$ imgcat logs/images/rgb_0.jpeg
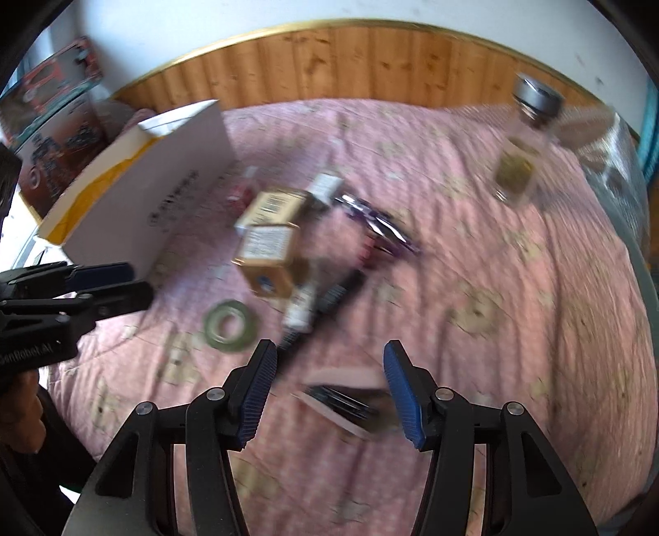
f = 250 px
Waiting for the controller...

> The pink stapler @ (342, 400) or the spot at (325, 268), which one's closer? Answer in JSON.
{"estimate": "pink stapler @ (342, 400)"}
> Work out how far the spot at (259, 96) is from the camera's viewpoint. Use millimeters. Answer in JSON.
{"estimate_mm": 543}
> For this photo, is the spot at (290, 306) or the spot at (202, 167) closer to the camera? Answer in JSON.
{"estimate": "spot at (290, 306)"}
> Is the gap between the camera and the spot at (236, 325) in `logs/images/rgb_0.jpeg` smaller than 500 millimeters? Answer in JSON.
{"estimate": true}
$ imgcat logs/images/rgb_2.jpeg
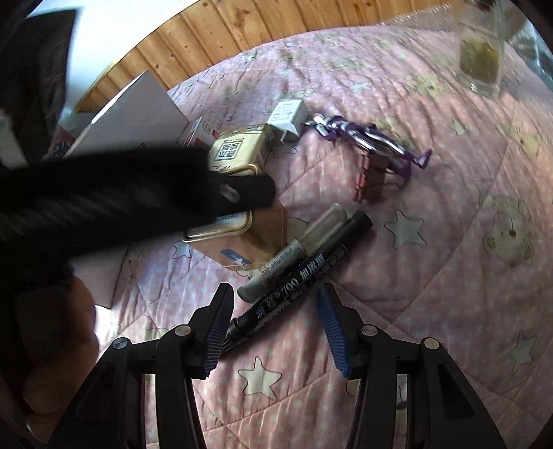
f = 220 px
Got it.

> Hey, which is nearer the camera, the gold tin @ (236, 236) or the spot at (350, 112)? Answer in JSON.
{"estimate": "gold tin @ (236, 236)"}
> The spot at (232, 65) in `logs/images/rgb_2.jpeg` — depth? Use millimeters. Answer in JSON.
{"estimate_mm": 406}
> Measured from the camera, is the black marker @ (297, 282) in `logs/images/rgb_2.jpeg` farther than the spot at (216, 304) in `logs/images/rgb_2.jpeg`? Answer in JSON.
{"estimate": true}
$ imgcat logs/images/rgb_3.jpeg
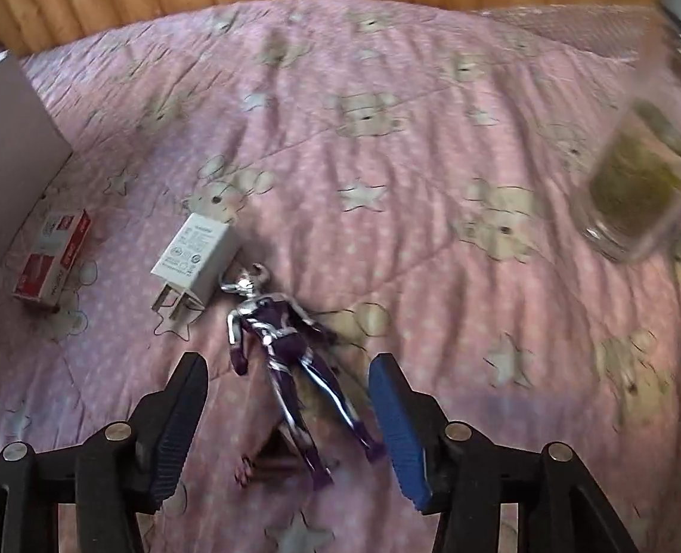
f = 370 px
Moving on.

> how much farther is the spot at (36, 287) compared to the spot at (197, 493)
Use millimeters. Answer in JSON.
{"estimate_mm": 34}
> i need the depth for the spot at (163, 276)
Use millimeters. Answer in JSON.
{"estimate_mm": 168}
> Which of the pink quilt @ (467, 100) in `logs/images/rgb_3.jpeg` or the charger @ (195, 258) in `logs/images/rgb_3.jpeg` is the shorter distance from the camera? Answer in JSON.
{"estimate": "charger"}
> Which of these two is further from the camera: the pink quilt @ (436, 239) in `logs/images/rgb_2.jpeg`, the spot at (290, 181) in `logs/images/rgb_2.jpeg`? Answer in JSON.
{"estimate": "spot at (290, 181) in `logs/images/rgb_2.jpeg`"}
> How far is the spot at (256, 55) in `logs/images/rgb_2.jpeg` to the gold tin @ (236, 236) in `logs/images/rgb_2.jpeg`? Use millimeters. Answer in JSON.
{"estimate_mm": 483}
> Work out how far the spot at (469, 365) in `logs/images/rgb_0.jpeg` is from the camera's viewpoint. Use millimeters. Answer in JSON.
{"estimate_mm": 178}
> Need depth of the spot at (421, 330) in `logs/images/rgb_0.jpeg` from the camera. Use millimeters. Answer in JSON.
{"estimate_mm": 200}
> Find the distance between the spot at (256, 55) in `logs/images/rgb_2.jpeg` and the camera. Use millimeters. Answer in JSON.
{"estimate_mm": 390}
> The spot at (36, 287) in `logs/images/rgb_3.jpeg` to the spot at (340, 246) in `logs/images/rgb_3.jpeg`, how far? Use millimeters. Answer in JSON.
{"estimate_mm": 189}
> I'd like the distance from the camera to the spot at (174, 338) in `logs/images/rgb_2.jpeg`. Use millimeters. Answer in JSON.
{"estimate_mm": 68}
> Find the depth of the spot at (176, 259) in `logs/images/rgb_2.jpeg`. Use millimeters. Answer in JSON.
{"estimate_mm": 178}
